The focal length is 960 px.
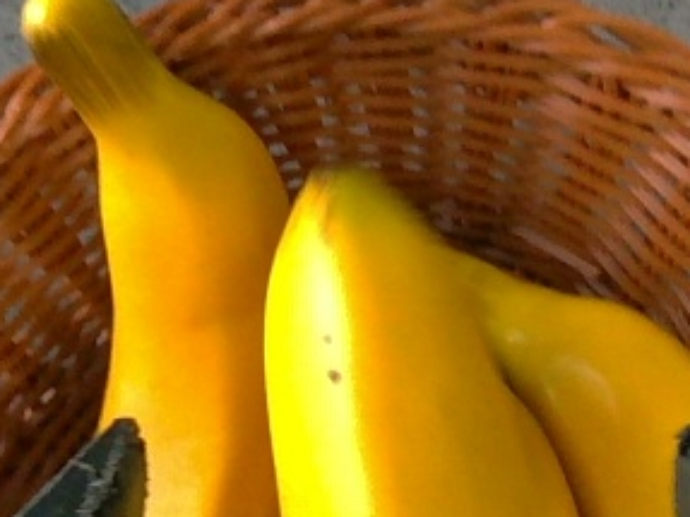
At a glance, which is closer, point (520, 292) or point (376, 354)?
point (376, 354)

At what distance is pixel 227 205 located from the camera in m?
0.171

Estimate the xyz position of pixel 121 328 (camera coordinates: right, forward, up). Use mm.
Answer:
(-42, 178, -13)

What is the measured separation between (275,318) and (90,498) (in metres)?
0.076

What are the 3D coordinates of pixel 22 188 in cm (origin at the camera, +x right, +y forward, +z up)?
(-6.7, 19.9, 1.5)

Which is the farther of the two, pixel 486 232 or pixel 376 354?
pixel 486 232

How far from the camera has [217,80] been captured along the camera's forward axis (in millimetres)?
207

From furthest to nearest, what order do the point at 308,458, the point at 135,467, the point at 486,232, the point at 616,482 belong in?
the point at 486,232 → the point at 616,482 → the point at 308,458 → the point at 135,467

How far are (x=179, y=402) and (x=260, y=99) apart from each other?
75 millimetres

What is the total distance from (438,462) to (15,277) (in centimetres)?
10.9

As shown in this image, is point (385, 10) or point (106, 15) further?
point (385, 10)

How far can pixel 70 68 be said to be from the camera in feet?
0.524

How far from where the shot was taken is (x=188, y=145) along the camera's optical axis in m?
0.169

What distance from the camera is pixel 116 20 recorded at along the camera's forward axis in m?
0.163

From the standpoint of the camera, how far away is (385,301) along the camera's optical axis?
0.508 feet

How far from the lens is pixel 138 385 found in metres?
0.173

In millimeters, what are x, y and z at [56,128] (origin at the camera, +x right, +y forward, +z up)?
(-60, 197, 27)

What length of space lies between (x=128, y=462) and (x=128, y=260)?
84mm

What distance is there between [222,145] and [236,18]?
44 millimetres

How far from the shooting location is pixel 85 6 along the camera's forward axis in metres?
0.158

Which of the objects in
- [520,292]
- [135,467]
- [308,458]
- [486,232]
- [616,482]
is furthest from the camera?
[486,232]

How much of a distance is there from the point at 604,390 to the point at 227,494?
0.252 ft

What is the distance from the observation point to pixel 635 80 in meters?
0.197
